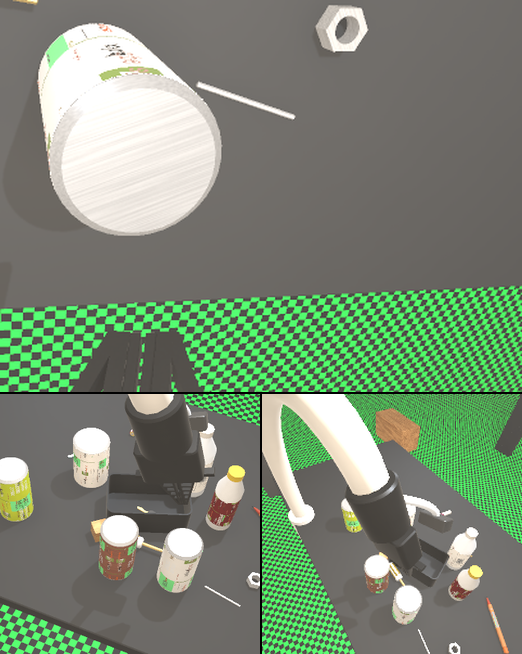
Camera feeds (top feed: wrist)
> Tell me if the driver bit at column 245, row 100 is further right than the fingers. (Y/N)
Y.
> Operator question: is the can at column 123, row 133 on the right of the gripper? (Y/N)
N.
> The nut on the left side of the tool? (Y/N)
N.
> The nut: how far in front of the fingers, along the direction the hand points?
255 mm ahead.
> What forward distance along the gripper's pointing direction separates the fingertips from the can at column 123, row 133?
Something like 94 mm.
